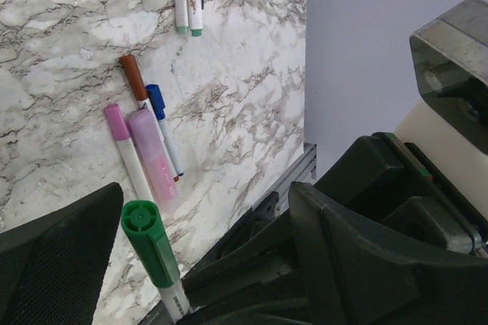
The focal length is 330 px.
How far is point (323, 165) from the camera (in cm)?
77.1
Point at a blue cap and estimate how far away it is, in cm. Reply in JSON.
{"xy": [157, 100], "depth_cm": 30.1}
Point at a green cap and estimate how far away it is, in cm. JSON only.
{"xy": [141, 222], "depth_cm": 10.2}
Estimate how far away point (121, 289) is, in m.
0.316
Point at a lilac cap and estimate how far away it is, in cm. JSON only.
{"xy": [118, 128], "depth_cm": 27.3}
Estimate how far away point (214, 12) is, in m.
0.375
